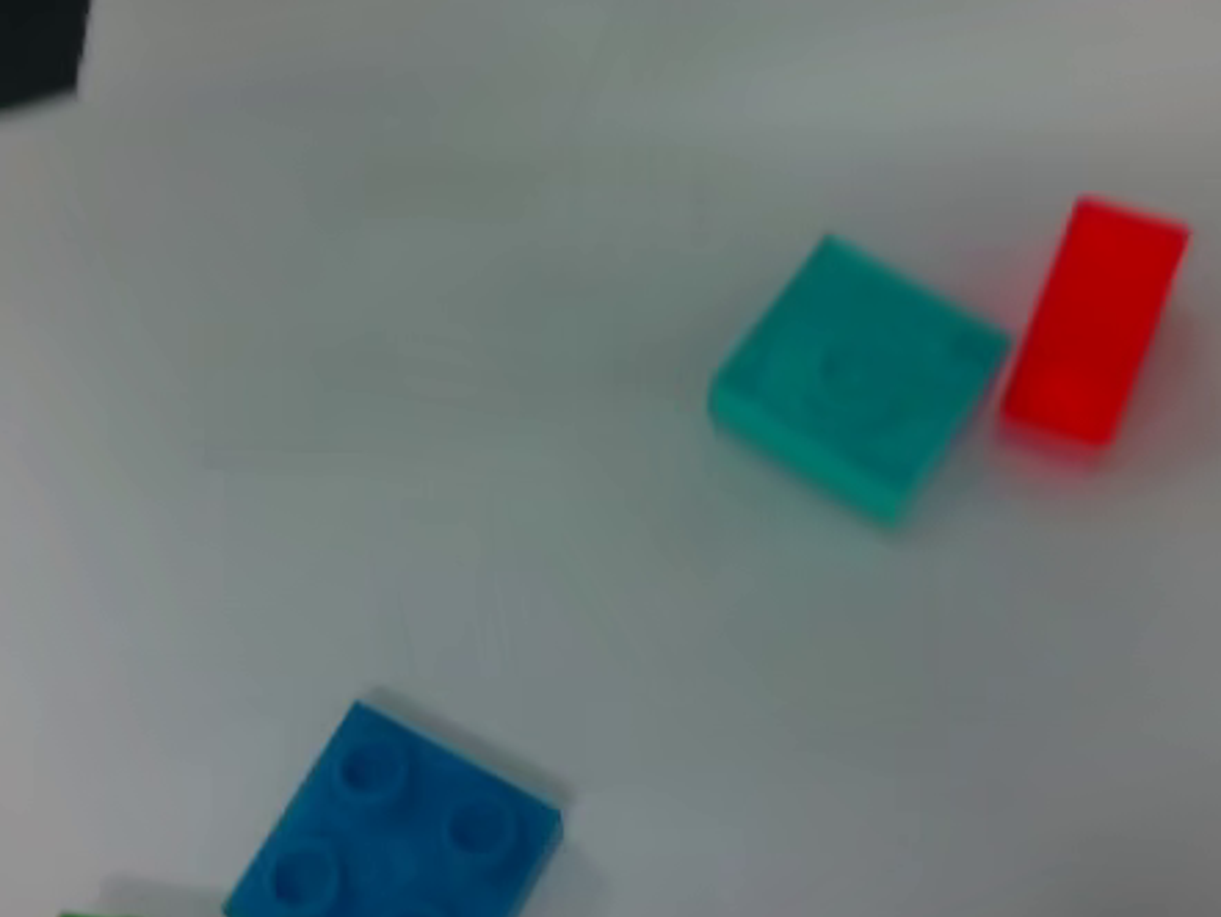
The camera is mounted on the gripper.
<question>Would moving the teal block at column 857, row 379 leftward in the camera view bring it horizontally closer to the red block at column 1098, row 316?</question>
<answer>no</answer>
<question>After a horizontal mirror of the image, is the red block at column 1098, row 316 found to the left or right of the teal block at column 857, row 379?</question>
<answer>left</answer>
